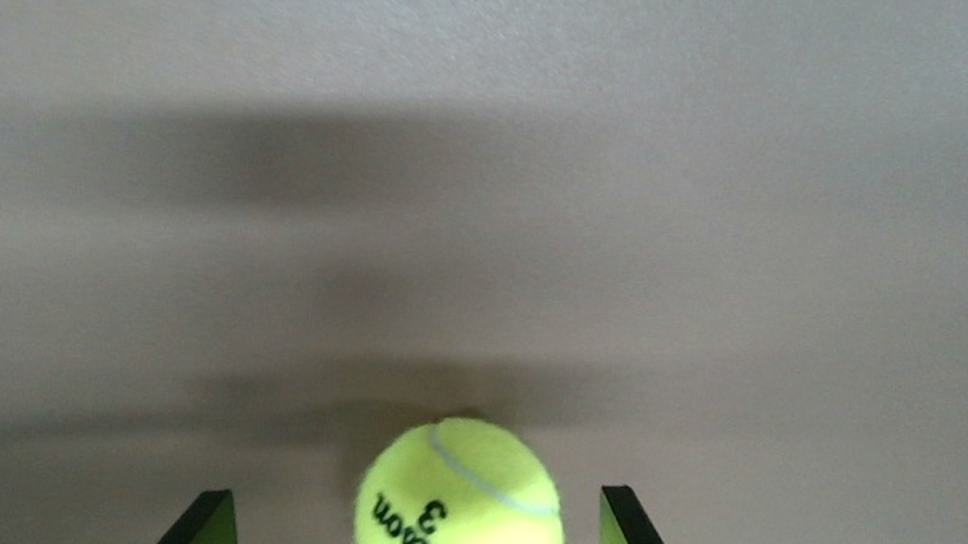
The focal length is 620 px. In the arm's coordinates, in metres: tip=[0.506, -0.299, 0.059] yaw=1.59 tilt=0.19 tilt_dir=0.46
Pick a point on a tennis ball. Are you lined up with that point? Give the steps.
Tennis ball: pixel (458, 530)
Going straight down, the gripper lands at: (413, 391)
Error right in the picture ≈ 0.012 m
Error up in the picture ≈ -0.018 m
Picture right, in the arm's axes = (cos(yaw), sin(yaw)) = (cos(1.59), sin(1.59)) = (-0.019, 1.000)
Picture up, in the arm's axes = (-sin(yaw), cos(yaw)) = (-1.000, -0.019)
Move = error right × picture right + error up × picture up = 0.012 × (-0.019, 1.000) + (-0.018) × (-1.000, -0.019) = (0.018, 0.012) m
Goal = tip + move = (0.506, -0.299) + (0.018, 0.012) = (0.524, -0.287) m
Distance to move = √(0.018² + 0.012²) = 0.022 m
Lined up (within 0.02 m)? 0.022 ≥ 0.02, so no
